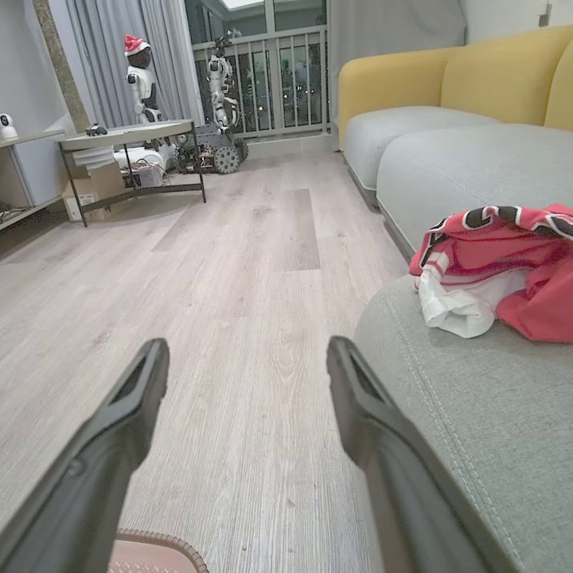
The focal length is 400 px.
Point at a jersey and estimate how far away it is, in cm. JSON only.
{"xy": [532, 266], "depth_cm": 36.2}
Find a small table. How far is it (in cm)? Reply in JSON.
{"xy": [126, 136], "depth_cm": 219.3}
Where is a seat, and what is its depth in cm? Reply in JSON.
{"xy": [571, 429], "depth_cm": 27.1}
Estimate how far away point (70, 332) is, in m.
1.230
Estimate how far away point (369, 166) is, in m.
1.822
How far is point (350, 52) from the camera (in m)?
3.257
